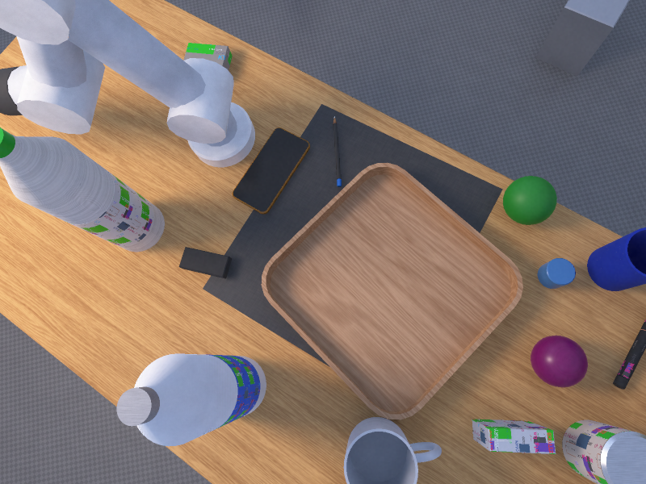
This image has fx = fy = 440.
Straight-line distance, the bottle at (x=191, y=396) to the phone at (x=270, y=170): 0.426 meters.
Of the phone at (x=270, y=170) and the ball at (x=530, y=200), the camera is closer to the ball.
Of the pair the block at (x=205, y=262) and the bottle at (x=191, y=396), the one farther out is the block.
